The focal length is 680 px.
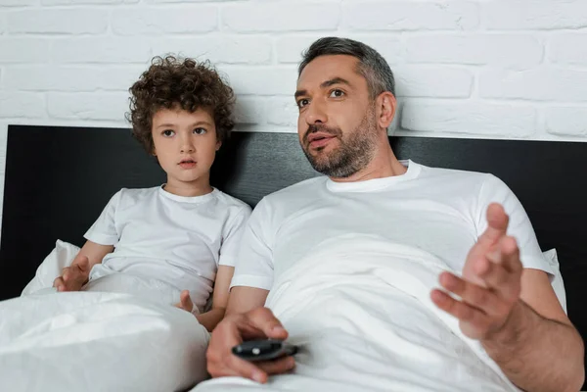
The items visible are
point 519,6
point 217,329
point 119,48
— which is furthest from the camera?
point 119,48

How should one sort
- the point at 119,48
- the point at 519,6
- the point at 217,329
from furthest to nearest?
the point at 119,48, the point at 519,6, the point at 217,329

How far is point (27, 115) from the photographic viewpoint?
2.14m

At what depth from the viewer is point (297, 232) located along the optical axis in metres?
1.49

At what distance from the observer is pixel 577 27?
165cm

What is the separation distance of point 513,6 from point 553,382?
3.14 ft

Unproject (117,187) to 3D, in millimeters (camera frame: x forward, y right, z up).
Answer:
(1979, -509, 24)

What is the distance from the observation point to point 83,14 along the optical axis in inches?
81.7

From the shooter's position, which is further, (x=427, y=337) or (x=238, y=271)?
(x=238, y=271)

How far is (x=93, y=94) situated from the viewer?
2068mm

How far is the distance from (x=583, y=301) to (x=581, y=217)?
0.65 ft

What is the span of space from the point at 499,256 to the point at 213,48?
1.34m

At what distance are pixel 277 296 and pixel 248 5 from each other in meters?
0.91

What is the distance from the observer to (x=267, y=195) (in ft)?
5.57

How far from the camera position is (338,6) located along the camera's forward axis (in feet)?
5.97

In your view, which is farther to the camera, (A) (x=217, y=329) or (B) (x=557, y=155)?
(B) (x=557, y=155)

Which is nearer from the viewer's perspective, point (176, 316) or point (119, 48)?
point (176, 316)

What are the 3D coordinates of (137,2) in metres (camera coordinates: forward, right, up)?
(2.01, -0.46, 0.57)

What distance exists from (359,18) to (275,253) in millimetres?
692

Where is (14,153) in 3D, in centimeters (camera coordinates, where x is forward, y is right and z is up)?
(208, -85, 13)

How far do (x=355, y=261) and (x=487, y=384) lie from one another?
33 centimetres

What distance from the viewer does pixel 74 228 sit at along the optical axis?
2008 mm

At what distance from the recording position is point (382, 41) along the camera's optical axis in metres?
1.78
